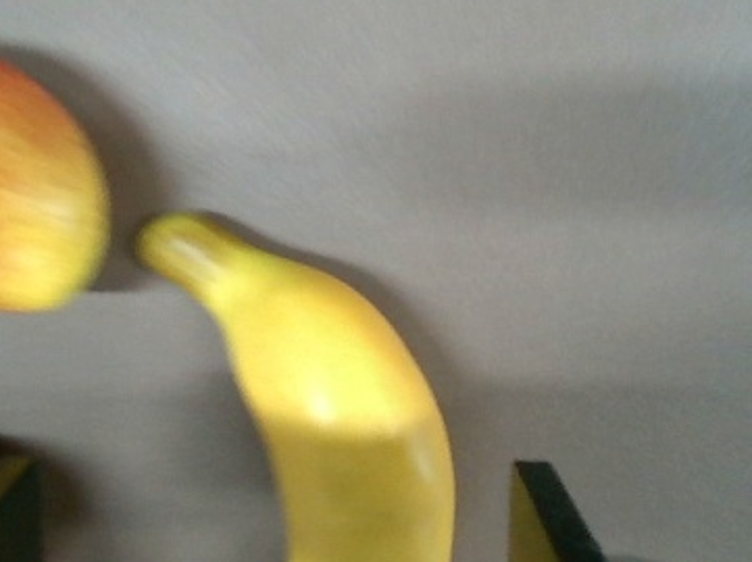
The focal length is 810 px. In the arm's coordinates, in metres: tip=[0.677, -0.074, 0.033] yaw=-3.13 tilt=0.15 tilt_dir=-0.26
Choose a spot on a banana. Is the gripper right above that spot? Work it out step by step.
Banana: pixel (351, 461)
Going straight down, the gripper lands at: (280, 492)
Offset right in the picture: about 0.015 m
Offset up in the picture: about 0.009 m
Picture right, in the arm's axes = (cos(yaw), sin(yaw)) = (cos(-3.13), sin(-3.13)) = (-1.000, -0.012)
Picture up, in the arm's axes = (-sin(yaw), cos(yaw)) = (0.012, -1.000)
Move = offset right * picture right + offset up * picture up = 0.015 * (-1.000, -0.012) + 0.009 * (0.012, -1.000) = (-0.015, -0.009) m
New position = tip + move = (0.677, -0.074) + (-0.015, -0.009) = (0.662, -0.083) m
Length of the move = sqrt((-0.015)^2 + (-0.009)^2) = 0.017 m
Lined up (within 0.02 m)? 0.017 < 0.02, so yes
